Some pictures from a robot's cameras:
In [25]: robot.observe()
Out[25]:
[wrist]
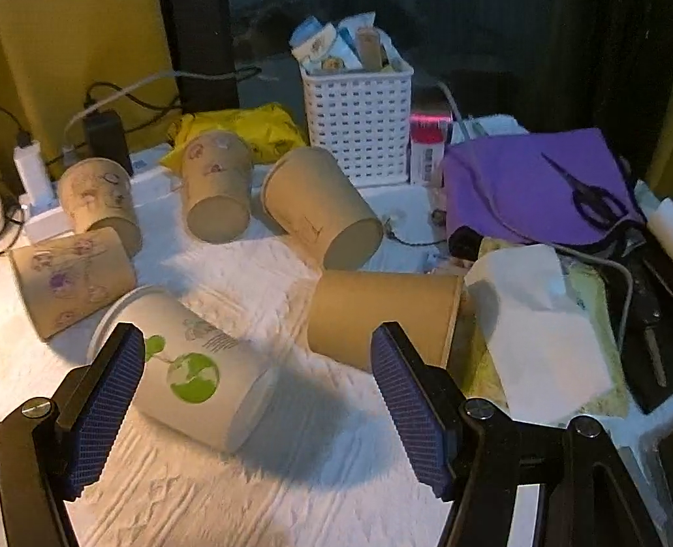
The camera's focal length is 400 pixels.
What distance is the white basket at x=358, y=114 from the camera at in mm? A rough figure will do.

339 mm.

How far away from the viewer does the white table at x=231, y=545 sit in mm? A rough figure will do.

162 mm.

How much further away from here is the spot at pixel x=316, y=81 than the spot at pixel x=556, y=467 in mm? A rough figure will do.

240 mm.

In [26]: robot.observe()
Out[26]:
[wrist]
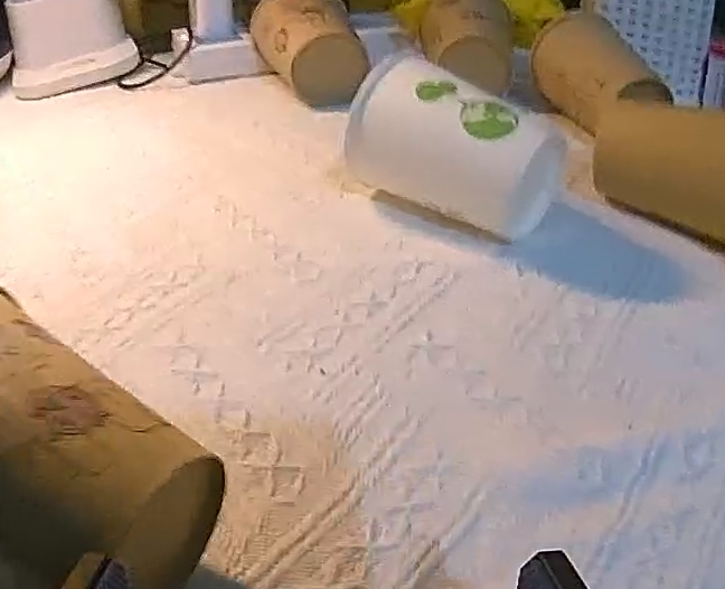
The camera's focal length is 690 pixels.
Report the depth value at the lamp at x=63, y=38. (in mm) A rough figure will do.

490 mm.

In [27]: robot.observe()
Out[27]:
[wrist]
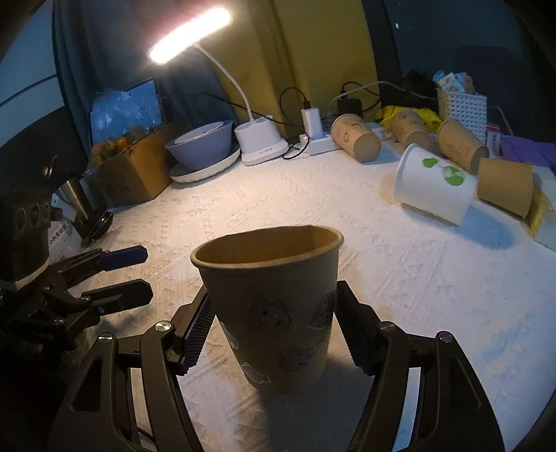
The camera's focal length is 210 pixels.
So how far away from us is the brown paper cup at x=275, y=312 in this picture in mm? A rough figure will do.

77 mm.

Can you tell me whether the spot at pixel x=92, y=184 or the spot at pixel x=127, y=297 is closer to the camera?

The spot at pixel x=127, y=297.

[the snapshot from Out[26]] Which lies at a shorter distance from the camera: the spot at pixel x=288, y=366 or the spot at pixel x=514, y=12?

The spot at pixel x=288, y=366.

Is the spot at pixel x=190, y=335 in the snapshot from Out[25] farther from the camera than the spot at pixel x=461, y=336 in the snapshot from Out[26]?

No.

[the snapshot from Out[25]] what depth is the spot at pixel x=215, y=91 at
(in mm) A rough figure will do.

405 mm.

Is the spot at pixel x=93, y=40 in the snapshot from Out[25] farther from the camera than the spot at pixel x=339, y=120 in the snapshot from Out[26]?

No.

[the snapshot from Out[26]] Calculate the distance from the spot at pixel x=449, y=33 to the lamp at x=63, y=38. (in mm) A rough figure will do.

301 mm.

